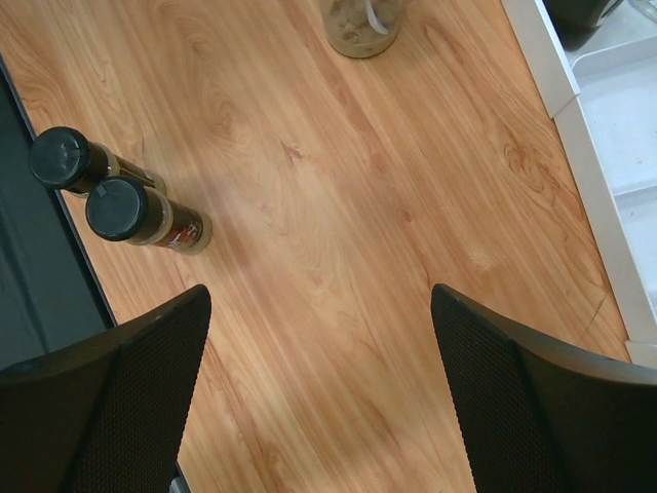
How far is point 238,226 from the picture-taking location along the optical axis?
0.338 metres

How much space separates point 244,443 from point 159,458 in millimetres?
237

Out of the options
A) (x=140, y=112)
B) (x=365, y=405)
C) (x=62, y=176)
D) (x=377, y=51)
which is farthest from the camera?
(x=140, y=112)

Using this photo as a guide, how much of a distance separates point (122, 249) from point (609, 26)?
44.7 cm

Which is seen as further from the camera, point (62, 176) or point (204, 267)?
point (204, 267)

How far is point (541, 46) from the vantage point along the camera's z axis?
296 mm

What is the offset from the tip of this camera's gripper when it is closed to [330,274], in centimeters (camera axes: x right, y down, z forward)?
(0.6, 0.4, 17.5)

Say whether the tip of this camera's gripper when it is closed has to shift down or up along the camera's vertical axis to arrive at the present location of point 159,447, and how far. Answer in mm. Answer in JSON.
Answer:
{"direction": "down", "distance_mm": 33}

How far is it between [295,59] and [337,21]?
49mm

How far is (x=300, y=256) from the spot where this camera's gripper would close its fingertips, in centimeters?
18.1

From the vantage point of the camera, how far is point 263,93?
349 mm

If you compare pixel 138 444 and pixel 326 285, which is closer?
pixel 138 444

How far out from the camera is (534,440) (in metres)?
0.079

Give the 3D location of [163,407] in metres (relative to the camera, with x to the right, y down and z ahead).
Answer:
(-0.043, 0.044, 0.107)

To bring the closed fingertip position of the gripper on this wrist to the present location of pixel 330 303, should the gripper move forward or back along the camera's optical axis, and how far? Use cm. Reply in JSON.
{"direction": "forward", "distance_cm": 17.3}

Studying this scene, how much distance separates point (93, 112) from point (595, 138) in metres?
0.433

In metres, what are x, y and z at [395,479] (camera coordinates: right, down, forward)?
(0.055, 0.179, 0.301)

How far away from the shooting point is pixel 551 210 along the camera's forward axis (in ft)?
1.016

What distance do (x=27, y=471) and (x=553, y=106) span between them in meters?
0.361

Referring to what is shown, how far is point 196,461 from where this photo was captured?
1.049ft

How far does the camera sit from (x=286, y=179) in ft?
1.107

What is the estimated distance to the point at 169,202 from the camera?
27.5 centimetres

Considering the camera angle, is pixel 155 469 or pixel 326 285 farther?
pixel 326 285

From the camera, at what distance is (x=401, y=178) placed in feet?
1.071

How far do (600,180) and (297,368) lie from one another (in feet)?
0.861

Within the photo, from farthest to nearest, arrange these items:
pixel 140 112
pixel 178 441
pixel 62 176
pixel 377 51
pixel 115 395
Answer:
pixel 140 112
pixel 377 51
pixel 62 176
pixel 178 441
pixel 115 395

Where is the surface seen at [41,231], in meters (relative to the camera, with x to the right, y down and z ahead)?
(-0.255, -0.012, 0.355)
